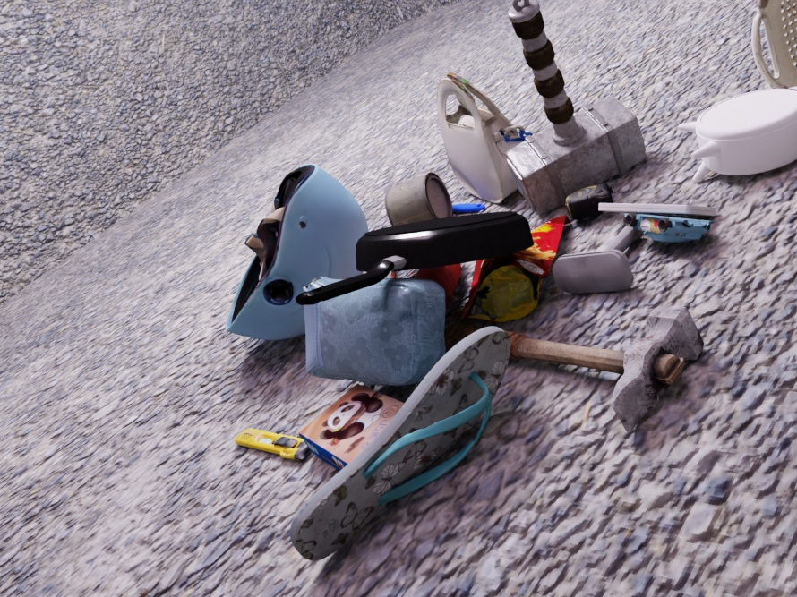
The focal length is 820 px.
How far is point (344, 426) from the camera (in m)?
0.825
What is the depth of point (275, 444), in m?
0.940
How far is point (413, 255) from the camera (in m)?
0.851
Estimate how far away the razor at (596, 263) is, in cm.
92.1
